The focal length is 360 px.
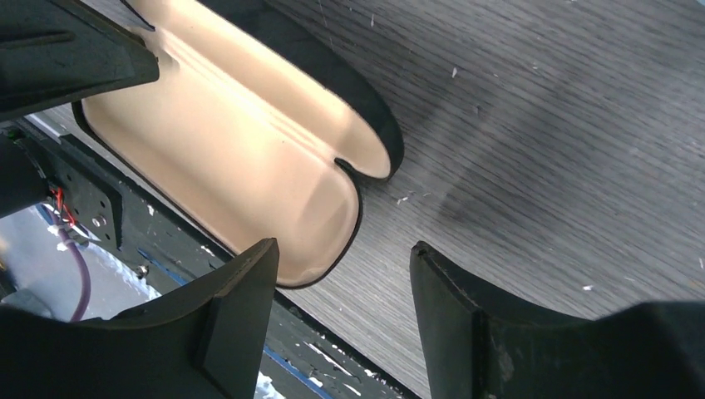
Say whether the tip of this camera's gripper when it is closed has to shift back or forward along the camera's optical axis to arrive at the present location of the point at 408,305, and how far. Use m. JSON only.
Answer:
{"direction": "forward", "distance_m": 0.036}

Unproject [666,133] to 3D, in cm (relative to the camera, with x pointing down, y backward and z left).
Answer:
(-2.0, -10.2, -9.2)

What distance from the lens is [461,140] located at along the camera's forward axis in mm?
132

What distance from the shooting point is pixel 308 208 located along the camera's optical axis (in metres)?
0.169

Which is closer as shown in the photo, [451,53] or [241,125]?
[451,53]

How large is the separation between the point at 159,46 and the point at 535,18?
0.521ft

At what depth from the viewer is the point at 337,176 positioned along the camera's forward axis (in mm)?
155

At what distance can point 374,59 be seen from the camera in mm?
134

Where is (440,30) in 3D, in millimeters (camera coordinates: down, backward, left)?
(-58, -119, -31)

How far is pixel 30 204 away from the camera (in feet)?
0.992

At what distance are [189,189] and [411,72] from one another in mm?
127

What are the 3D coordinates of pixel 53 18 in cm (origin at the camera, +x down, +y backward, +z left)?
(-7.0, -13.5, 11.2)

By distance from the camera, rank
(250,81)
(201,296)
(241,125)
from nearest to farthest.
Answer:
(201,296) → (250,81) → (241,125)

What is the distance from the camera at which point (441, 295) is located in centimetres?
10.1

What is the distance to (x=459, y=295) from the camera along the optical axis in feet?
0.289

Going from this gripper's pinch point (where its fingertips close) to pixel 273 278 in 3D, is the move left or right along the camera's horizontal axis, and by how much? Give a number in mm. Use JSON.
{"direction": "left", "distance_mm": 27}

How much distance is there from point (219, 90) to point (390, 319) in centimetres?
14.6

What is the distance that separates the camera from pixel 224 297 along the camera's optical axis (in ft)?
0.289

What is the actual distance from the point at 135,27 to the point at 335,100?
133 mm

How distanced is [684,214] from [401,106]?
97 mm

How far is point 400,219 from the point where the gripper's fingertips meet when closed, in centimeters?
3.2

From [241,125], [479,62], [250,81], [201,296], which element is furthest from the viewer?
[241,125]

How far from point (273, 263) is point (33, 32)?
0.408 ft

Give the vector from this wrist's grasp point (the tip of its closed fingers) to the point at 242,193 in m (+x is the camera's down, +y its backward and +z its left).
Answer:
(-0.023, -0.032, 0.050)

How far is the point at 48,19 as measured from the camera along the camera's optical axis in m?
0.134

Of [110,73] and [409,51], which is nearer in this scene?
[409,51]
